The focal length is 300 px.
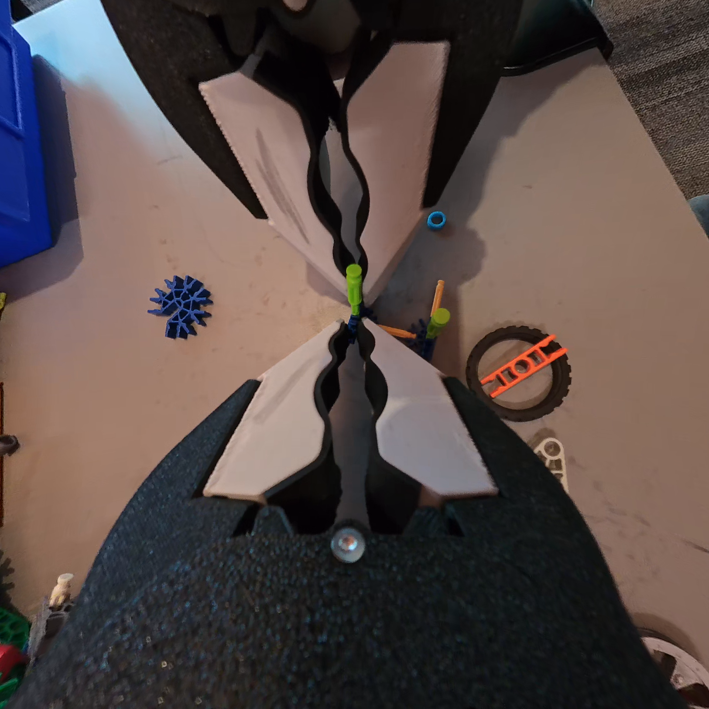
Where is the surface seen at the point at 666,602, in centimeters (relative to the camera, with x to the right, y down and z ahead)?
(12.7, 10.1, 12.1)

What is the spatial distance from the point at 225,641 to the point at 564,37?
0.922ft

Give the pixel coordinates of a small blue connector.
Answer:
(355,321)

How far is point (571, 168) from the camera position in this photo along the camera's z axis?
157mm

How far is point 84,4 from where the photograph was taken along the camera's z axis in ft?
0.784

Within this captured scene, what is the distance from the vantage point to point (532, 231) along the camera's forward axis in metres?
0.155

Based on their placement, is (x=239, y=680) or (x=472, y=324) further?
(x=472, y=324)

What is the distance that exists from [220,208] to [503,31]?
17.0cm

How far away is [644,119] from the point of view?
876 millimetres

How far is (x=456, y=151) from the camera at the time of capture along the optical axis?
0.086 m

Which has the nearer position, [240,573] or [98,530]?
[240,573]

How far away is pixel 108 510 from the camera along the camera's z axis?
16.5cm

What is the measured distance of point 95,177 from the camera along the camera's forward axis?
8.14 inches

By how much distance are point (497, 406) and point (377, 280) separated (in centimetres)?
8.0

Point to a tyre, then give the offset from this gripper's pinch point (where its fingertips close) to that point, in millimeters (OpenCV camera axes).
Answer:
(558, 385), offset (93, 30, -16)

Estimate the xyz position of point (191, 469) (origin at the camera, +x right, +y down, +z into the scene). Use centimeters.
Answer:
(-3.7, 2.6, 6.8)

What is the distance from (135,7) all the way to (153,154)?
0.571 feet

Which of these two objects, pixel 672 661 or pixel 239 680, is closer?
pixel 239 680

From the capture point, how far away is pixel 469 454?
0.071m

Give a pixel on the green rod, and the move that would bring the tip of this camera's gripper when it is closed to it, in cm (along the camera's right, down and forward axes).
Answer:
(353, 288), offset (0.0, -1.3, -2.4)
